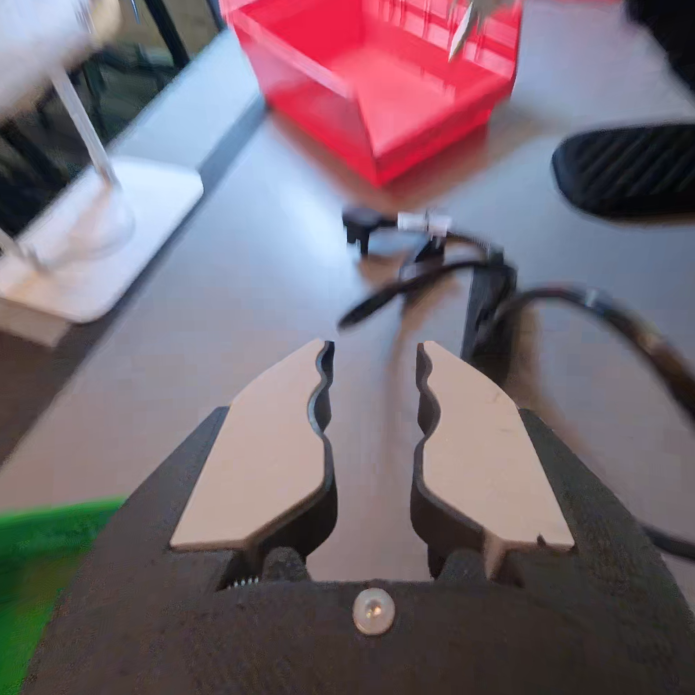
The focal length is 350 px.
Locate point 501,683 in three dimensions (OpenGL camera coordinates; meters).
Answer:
(0.019, -0.041, -0.039)

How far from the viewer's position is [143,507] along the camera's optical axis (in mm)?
70

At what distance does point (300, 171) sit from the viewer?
1.503 ft

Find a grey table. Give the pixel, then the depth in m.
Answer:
(237, 295), 0.377 m

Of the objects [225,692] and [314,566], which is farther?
[314,566]

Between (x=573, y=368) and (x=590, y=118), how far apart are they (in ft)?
1.128

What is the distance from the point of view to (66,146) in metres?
1.959

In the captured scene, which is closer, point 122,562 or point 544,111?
point 122,562

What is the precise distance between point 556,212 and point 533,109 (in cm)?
18.1

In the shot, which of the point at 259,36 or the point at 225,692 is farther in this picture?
the point at 259,36

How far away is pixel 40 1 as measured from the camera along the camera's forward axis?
328mm

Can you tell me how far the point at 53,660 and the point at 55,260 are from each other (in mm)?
494

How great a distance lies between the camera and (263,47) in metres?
0.427

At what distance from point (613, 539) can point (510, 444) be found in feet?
0.085

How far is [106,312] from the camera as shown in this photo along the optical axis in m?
0.393

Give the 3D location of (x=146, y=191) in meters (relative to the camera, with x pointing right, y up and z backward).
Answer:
(-0.243, 0.190, -0.476)

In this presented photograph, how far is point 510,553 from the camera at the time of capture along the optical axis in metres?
0.057

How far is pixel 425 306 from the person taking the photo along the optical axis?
0.334 meters

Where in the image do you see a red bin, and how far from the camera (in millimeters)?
[379, 80], 527 millimeters
